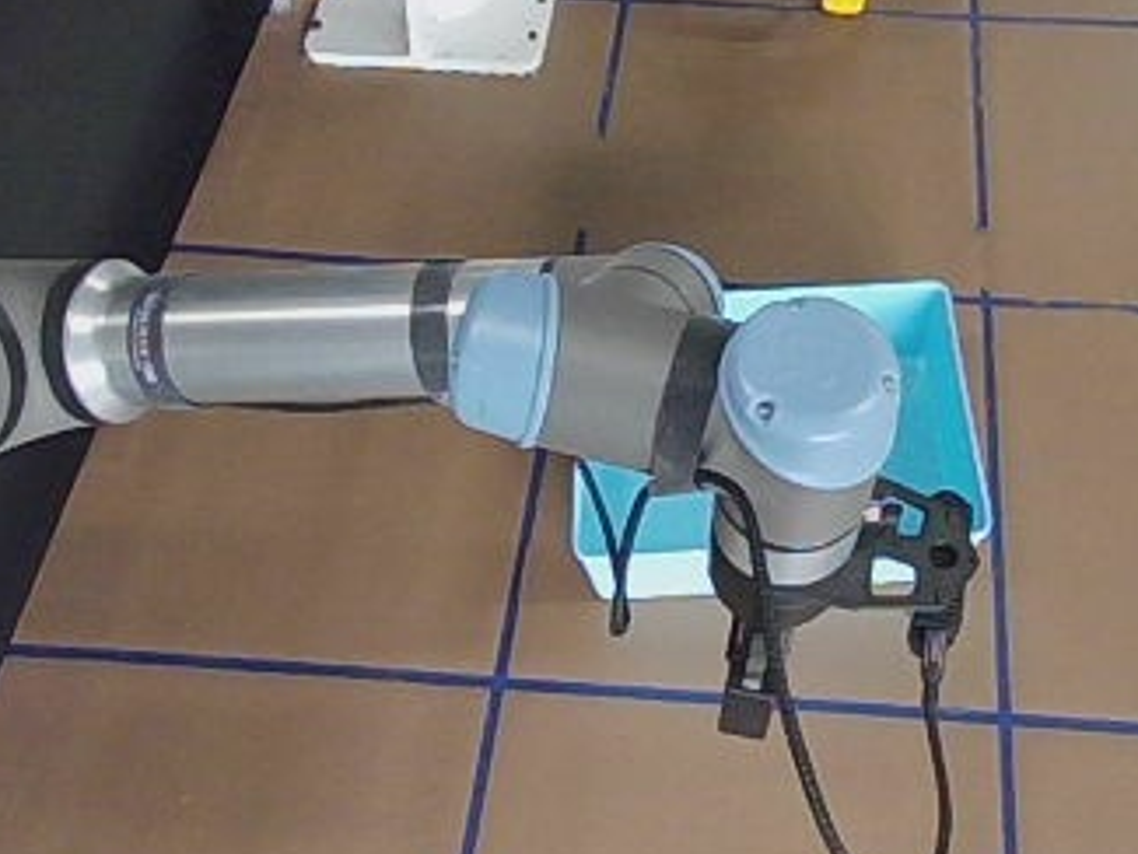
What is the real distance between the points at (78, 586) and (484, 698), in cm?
35.8
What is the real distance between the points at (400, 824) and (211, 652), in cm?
21.7
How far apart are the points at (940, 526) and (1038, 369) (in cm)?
56.4
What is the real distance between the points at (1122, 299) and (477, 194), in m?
0.65
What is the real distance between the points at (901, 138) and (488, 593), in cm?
63.0
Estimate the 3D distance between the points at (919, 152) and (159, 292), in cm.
82.6
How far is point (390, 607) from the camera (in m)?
1.06
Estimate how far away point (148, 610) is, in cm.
105.9
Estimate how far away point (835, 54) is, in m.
1.43
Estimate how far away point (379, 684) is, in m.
1.02
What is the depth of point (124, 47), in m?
1.35
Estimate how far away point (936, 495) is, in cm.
67.1
